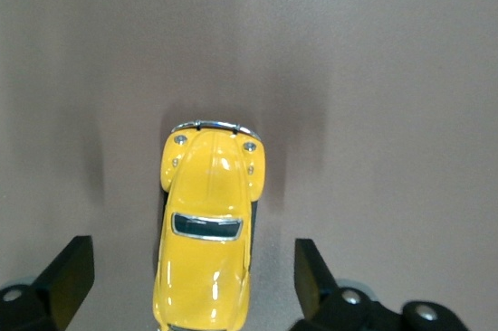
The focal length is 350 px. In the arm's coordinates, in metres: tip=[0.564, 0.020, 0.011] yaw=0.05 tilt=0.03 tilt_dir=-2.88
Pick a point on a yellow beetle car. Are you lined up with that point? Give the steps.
Yellow beetle car: at (207, 236)
Spot straight below the gripper: (197, 246)
Offset right in the picture ≈ 0.006 m
Offset up in the picture ≈ 0.013 m
Picture right, in the arm's axes = (cos(yaw), sin(yaw)) = (cos(0.05), sin(0.05)) = (0.999, 0.050)
Picture up, in the arm's axes = (-sin(yaw), cos(yaw)) = (-0.050, 0.999)
Move = offset right * picture right + offset up * picture up = 0.006 * (0.999, 0.050) + 0.013 * (-0.050, 0.999) = (0.005, 0.013) m
New position = tip + move = (0.564, 0.020) + (0.005, 0.013) = (0.569, 0.033) m
Length of the move = sqrt(0.005^2 + 0.013^2) = 0.014 m
Lined up (within 0.02 m)? 0.014 < 0.02, so yes
